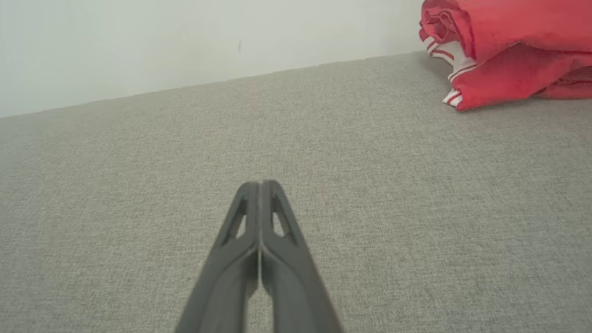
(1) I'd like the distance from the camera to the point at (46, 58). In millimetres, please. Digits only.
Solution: 621
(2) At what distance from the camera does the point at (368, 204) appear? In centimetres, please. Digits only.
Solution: 23
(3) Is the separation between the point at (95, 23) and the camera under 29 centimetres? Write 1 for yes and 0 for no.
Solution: 0
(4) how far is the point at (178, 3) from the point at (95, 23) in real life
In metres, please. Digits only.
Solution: 0.15
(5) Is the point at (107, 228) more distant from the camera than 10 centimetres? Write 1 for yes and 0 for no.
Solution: 1
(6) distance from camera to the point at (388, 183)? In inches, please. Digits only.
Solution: 9
